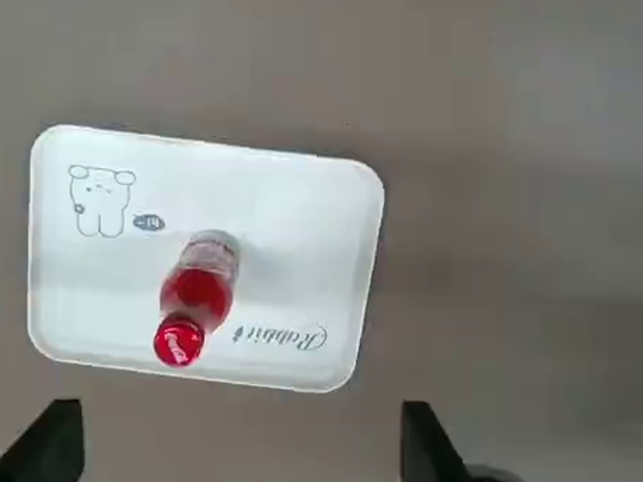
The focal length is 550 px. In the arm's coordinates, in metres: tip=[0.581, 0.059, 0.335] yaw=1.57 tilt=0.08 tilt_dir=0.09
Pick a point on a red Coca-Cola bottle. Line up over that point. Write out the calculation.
Red Coca-Cola bottle: at (198, 287)
Where the gripper would land: (268, 213)
Offset right in the picture ≈ -0.044 m
Offset up in the picture ≈ -0.028 m
Picture right, in the arm's axes = (cos(yaw), sin(yaw)) = (cos(1.57), sin(1.57)) = (0.001, 1.000)
Picture up, in the arm's axes = (-sin(yaw), cos(yaw)) = (-1.000, 0.001)
Move = offset right × picture right + offset up × picture up = -0.044 × (0.001, 1.000) + (-0.028) × (-1.000, 0.001) = (0.028, -0.044) m
Goal = tip + move = (0.581, 0.059) + (0.028, -0.044) = (0.609, 0.015) m
Length of the move = √(0.028² + (-0.044)²) = 0.052 m
Lined up already (within 0.02 m)? 0.052 ≥ 0.02, so no
